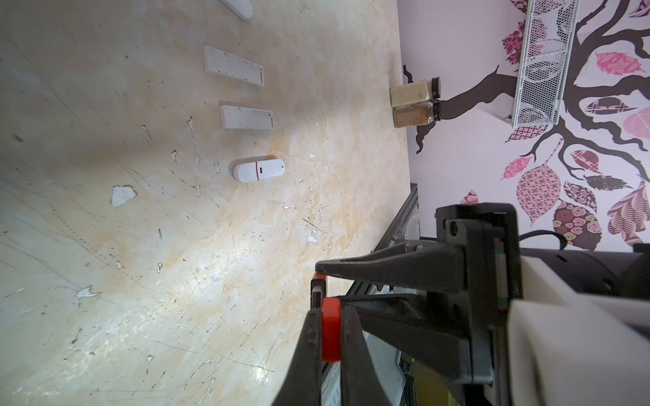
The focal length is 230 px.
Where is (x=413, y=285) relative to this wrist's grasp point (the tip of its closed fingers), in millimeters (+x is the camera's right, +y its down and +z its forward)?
(45, -6, 24)

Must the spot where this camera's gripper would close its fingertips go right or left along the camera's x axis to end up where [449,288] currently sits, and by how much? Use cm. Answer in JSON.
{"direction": "right", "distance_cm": 6.0}

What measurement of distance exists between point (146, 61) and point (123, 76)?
19mm

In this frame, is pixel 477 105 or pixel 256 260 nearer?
pixel 256 260

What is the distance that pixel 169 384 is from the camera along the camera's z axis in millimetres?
168

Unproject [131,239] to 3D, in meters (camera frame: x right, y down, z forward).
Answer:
(-0.128, 0.027, 0.148)

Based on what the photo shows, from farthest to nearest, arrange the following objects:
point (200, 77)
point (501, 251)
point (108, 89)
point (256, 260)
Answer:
point (256, 260), point (200, 77), point (108, 89), point (501, 251)

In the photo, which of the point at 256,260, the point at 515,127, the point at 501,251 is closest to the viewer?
the point at 501,251

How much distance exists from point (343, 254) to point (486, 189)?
1.850 ft

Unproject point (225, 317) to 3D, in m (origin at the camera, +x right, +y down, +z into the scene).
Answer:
(-0.092, 0.104, 0.206)

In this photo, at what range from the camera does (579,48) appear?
1.617ft

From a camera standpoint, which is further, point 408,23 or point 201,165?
point 408,23

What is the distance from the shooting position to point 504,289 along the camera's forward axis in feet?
0.356

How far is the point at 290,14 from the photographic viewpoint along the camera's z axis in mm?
263

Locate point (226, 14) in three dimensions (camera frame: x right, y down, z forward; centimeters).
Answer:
(-8.8, -14.8, 19.8)

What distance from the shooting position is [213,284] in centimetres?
19.5

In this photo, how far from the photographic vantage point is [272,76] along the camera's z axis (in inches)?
9.62

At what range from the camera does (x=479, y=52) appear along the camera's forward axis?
58.5 cm

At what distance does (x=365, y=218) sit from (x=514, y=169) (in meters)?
0.499

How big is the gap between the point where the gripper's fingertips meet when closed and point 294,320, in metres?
0.216

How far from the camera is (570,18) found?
1.582 feet

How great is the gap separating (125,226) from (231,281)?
94 mm

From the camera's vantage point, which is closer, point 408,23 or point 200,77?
point 200,77

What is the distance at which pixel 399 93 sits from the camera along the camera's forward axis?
1.790 feet

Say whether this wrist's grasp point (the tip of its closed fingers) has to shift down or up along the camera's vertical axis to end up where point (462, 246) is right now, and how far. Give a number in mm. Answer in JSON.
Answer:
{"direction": "up", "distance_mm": 26}

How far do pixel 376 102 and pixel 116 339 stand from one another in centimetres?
49.7

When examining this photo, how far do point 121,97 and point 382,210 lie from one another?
0.476 meters
